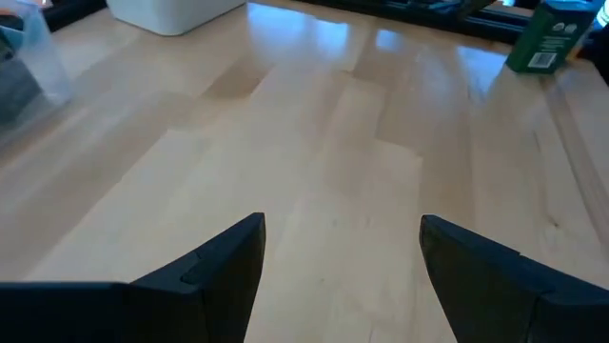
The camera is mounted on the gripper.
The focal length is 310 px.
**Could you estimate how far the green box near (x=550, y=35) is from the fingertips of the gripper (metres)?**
Something like 0.425 m.

